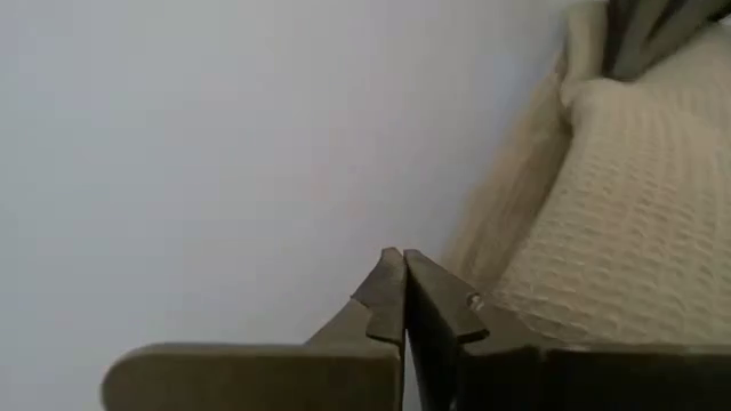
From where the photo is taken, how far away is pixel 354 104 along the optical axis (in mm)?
185

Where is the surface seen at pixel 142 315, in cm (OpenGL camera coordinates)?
(-7.8, -3.6, -12.6)

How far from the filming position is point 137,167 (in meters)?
0.158

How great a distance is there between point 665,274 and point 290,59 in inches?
7.53

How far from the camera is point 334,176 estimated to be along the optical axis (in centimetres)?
16.1

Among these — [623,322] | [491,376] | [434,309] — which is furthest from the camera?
[623,322]

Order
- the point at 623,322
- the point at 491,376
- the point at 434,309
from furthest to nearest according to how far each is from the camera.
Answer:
the point at 623,322 > the point at 434,309 > the point at 491,376

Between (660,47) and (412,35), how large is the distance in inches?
4.96

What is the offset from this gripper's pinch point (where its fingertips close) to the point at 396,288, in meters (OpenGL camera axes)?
(-0.004, 0.002, 0.031)

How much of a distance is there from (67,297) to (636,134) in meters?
0.223

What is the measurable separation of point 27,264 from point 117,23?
149 mm

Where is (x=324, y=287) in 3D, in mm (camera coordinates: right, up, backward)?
(-16, -28, -135)

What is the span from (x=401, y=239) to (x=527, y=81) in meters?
0.123

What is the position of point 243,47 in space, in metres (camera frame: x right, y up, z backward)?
(-0.069, 0.090, -0.204)

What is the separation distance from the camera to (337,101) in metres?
0.186

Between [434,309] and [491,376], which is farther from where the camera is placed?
[434,309]

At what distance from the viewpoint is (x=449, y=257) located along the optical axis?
14.4 cm

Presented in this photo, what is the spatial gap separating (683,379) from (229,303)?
0.410 feet

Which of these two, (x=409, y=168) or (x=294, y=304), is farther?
(x=409, y=168)

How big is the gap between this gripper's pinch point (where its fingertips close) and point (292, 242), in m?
0.053

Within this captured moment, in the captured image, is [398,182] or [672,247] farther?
[398,182]

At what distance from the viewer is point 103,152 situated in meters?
0.161

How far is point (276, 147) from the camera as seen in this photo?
0.550 feet

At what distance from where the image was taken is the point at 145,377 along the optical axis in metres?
0.036

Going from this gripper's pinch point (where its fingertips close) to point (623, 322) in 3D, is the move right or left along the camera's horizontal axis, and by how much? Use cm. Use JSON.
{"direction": "right", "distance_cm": 6.9}

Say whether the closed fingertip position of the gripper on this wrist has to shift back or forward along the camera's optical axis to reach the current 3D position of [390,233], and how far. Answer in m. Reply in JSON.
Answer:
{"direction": "forward", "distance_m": 0.039}

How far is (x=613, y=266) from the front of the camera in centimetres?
12.0
